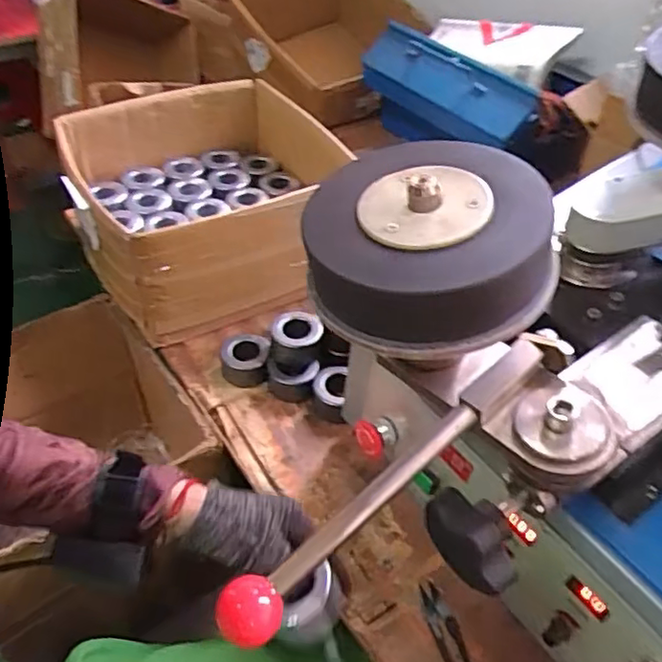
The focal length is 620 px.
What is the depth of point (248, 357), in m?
0.739
